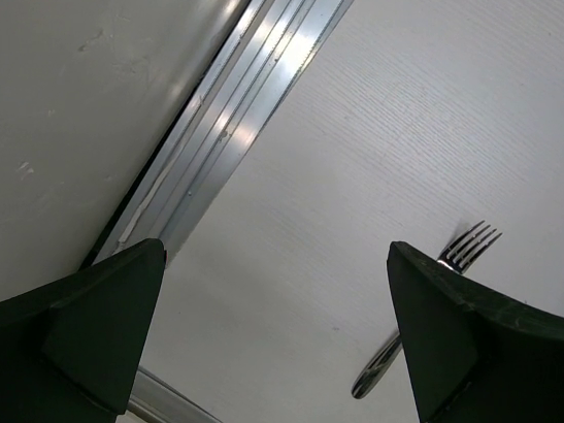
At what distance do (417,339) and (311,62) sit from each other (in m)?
0.282

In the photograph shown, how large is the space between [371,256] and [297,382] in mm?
133

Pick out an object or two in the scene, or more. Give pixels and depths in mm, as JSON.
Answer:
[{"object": "aluminium rail", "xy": [244, 107], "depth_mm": 367}]

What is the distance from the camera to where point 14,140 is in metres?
0.199

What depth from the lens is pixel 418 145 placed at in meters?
0.344

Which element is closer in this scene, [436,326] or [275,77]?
[436,326]

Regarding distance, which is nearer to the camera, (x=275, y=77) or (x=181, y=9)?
(x=181, y=9)

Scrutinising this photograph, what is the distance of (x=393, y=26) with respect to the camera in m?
0.336

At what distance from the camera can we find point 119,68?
246 millimetres

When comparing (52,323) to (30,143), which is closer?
(52,323)

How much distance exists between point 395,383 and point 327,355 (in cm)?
6.6

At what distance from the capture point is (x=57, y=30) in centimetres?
17.8

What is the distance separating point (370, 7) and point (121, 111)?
0.220 metres

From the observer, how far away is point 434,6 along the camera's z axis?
33.3 cm

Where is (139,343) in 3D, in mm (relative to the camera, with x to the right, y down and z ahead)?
(-45, 42, 130)

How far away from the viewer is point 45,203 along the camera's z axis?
0.267m

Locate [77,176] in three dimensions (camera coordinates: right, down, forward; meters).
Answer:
(-0.144, -0.025, 0.287)

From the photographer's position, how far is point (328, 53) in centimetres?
34.1
